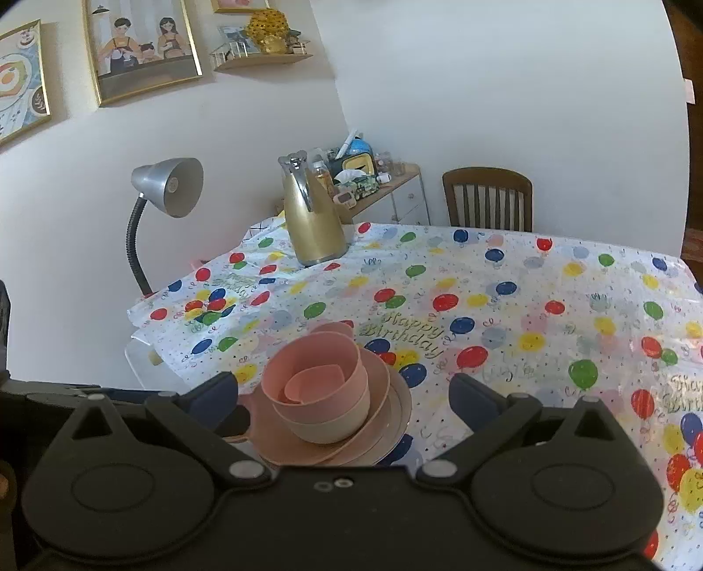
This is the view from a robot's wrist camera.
Q1. Could you estimate how far pixel (373, 293) is from the camera?
(A) 1168 mm (B) 212 mm (C) 374 mm (D) 661 mm
A1. (D)

Q2. camera to pixel (80, 223) distance pls
(A) 723 mm (B) 1224 mm
A2. (A)

Q3. What distance is pixel (338, 84) from the camera at?
(A) 1404 mm (B) 2012 mm
A3. (A)

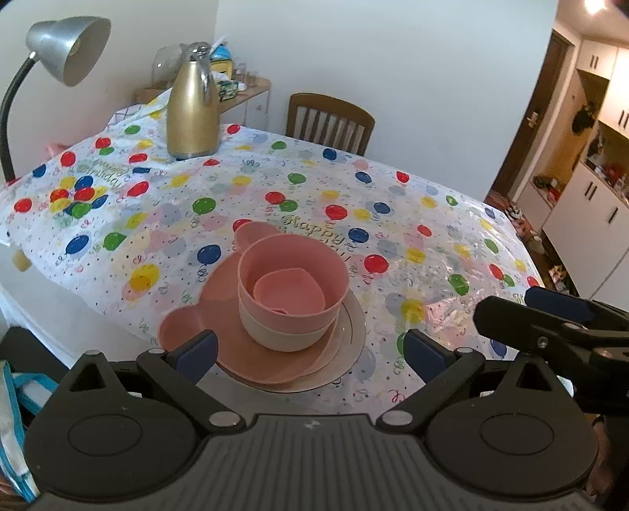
Q4. Could you estimate how far pixel (158, 110) is from the camera?
(A) 1450 mm (B) 689 mm (C) 327 mm
A4. (B)

Q5. camera to pixel (262, 38) distance pls
(A) 2831 mm (B) 4470 mm (C) 1136 mm (D) 1793 mm
A5. (C)

Q6. What distance is pixel (510, 186) from the camera at?
(A) 615 mm (B) 2807 mm (C) 1314 mm (D) 288 mm
A6. (B)

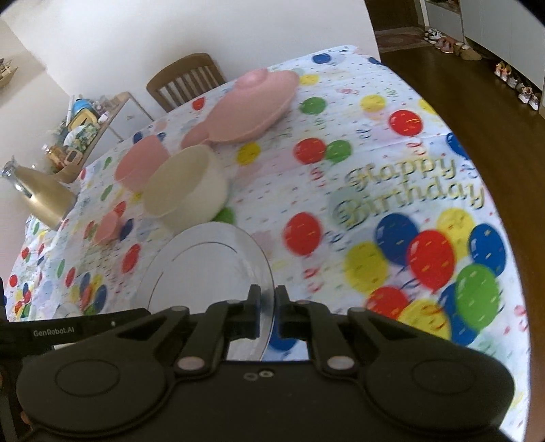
Q7. Could you estimate how far pixel (373, 155) is from the camera?
(A) 179 mm (B) 255 mm
A7. (B)

Q8. camera to pixel (201, 185) distance pls
(A) 492 mm (B) 927 mm (C) 262 mm
A8. (C)

Q9. What distance is pixel (229, 253) from the camera at?
(A) 302 mm (B) 184 mm
A9. (B)

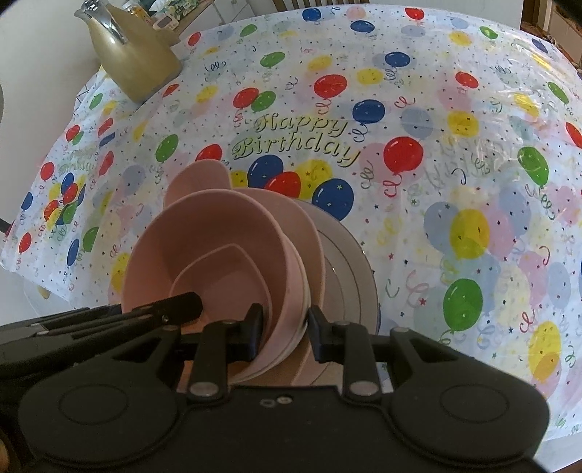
Q10. Could you estimate how far pixel (95, 61) is from the camera?
(A) 1779 mm (B) 1247 mm (C) 613 mm (D) 874 mm
A10. (C)

Q11. camera to pixel (128, 145) distance pls
(A) 668 mm (B) 249 mm (C) 152 mm (D) 408 mm
A11. (D)

Q12. What distance is pixel (236, 52) from the camera at?
(A) 769 mm (B) 233 mm (C) 1397 mm (D) 423 mm
A12. (D)

